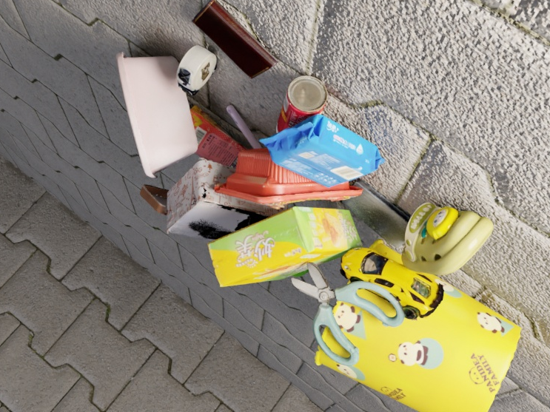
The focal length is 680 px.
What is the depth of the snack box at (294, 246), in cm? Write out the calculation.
Edges: (214, 274), (351, 215)
Real span across the view ≈ 22.8 cm
Apparent span = √((351 - 214)² + (274 - 215)²) = 149 px
Depth = focal length · real span / apparent span = 680 · 22.8 / 149 = 104.1 cm
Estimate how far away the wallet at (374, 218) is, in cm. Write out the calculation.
Edges: (347, 200), (403, 244)
Real span across the view ≈ 11.1 cm
Apparent span = √((403 - 347)² + (244 - 200)²) = 71 px
Depth = focal length · real span / apparent span = 680 · 11.1 / 71 = 106.3 cm
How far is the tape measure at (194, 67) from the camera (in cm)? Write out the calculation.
Edges: (208, 49), (182, 88)
Real span across the view ≈ 7.1 cm
Apparent span = √((208 - 182)² + (88 - 49)²) = 47 px
Depth = focal length · real span / apparent span = 680 · 7.1 / 47 = 102.7 cm
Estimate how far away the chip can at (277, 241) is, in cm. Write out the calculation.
Edges: (228, 248), (313, 248)
Real span across the view ≈ 17.1 cm
Apparent span = 313 - 228 = 85 px
Depth = focal length · real span / apparent span = 680 · 17.1 / 85 = 136.8 cm
